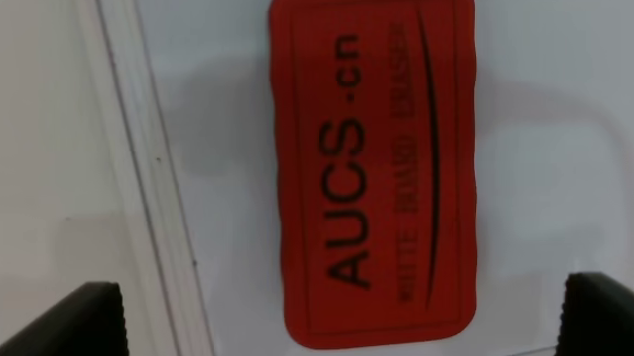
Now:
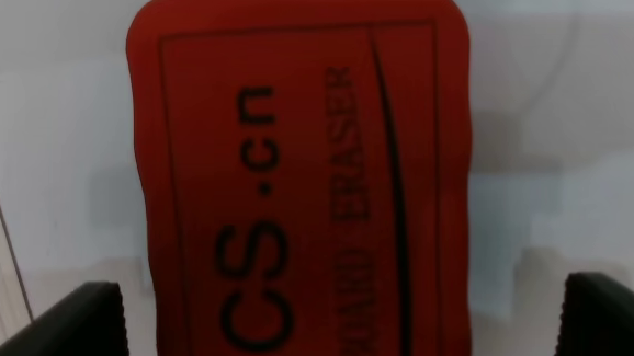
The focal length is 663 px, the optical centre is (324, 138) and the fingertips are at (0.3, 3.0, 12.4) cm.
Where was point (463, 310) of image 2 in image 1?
[471, 172]
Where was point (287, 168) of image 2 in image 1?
[365, 84]
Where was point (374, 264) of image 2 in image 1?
[417, 145]
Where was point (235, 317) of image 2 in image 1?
[330, 180]
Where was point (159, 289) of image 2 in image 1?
[282, 164]
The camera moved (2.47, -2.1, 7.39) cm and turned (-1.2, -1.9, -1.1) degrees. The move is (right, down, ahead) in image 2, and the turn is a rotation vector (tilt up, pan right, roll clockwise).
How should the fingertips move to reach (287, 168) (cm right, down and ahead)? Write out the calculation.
Match in image 1: (365, 84)
Lens distortion: small
With the camera's turn undone = (365, 84) rotated by (1.2, 1.9, 1.1) degrees = (388, 71)
Shift in x = 388 - 287 = 101 px
Pixels from centre = 388 - 324 = 64 px
Depth = (focal length × move right - pixels from centre × move ahead) / shift = (663 × 2.47 - 64 × 7.39) / 101 = (1637.61 - 472.96) / 101 = 1164.65 / 101 = 11.5 cm
Right of the camera = (x - centre x) × depth / focal length = (287 - 324) × 11.5 / 663 = -0.6 cm
Down from the camera = (y - centre y) × depth / focal length = (168 - 138) × 11.5 / 663 = 0.5 cm
Offset = (right, down, depth) - fingertips = (-0.6, 0.5, 11.5) - (0.3, 3.0, 12.4) = (-0.9, -2.5, -0.9) cm
Would closing now pinch that exact spot? no
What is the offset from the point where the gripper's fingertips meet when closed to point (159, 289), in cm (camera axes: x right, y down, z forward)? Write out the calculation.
Match in image 1: (282, 164)
Lens distortion: small
With the camera's turn undone = (282, 164) rotated by (1.2, 1.9, 1.1) degrees = (304, 149)
Shift in x = 304 - 159 = 145 px
Pixels from centre = 304 - 324 = -20 px
Depth = (focal length × move right - pixels from centre × move ahead) / shift = (663 × 2.47 - (-20) × 7.39) / 145 = (1637.61 - (-147.8)) / 145 = 1785.41 / 145 = 12.3 cm
Right of the camera = (x - centre x) × depth / focal length = (159 - 324) × 12.3 / 663 = -3.1 cm
Down from the camera = (y - centre y) × depth / focal length = (289 - 138) × 12.3 / 663 = 2.8 cm
Offset = (right, down, depth) - fingertips = (-3.1, 2.8, 12.3) - (0.3, 3.0, 12.4) = (-3.4, -0.2, -0.1) cm
Would closing now pinch that exact spot? maybe
